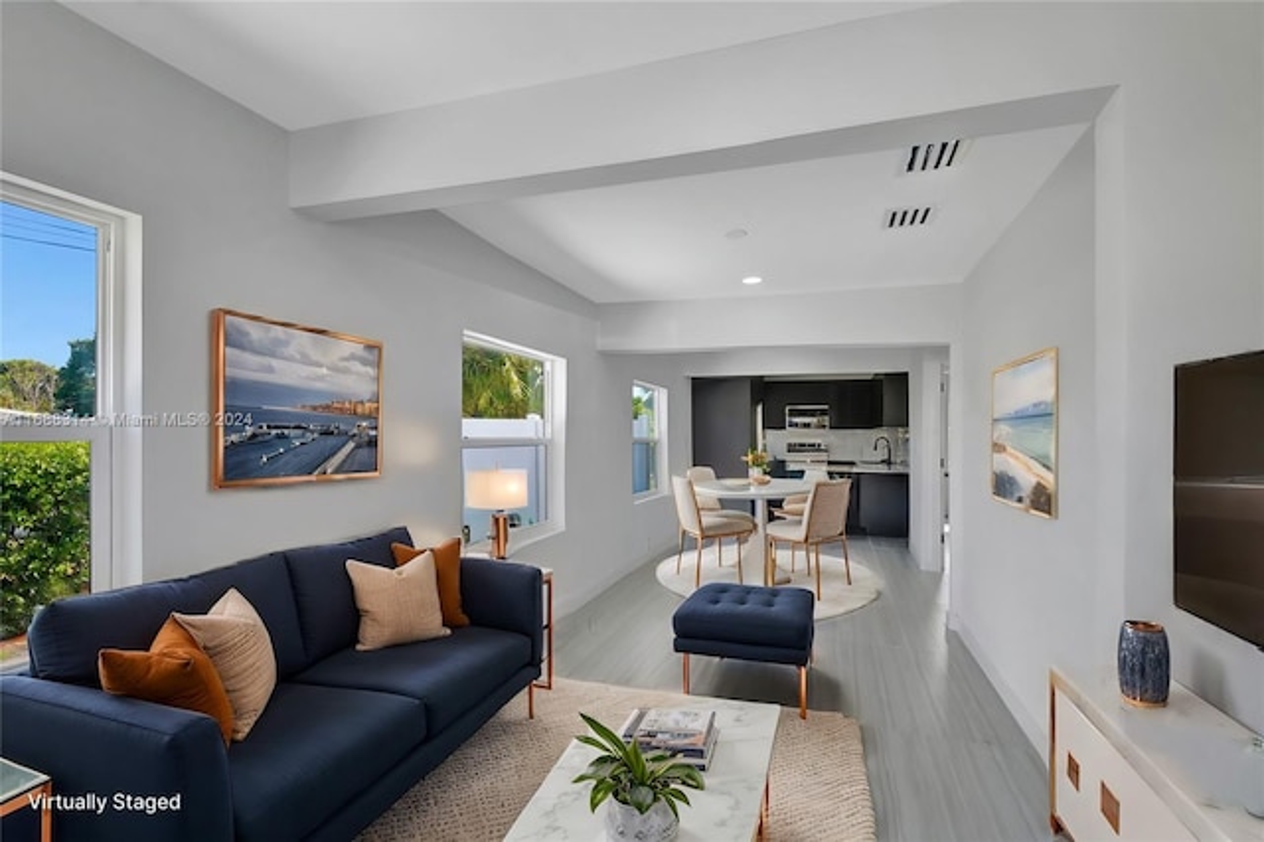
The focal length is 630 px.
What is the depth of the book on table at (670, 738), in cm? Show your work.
Opposite edges: (625, 721), (714, 749)
True size: about 30.0 cm
Size in pixels = sqrt((714 - 625)^2 + (749 - 721)^2) = 93 px
Depth = focal length * true size / size in pixels = 630 * 30.0 / 93 = 203.2 cm
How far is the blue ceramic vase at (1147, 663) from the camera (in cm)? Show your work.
Opposite edges: (1143, 620), (1143, 707)
True size: about 22.2 cm
Size in pixels = 707 - 620 = 87 px
Depth = focal length * true size / size in pixels = 630 * 22.2 / 87 = 160.8 cm
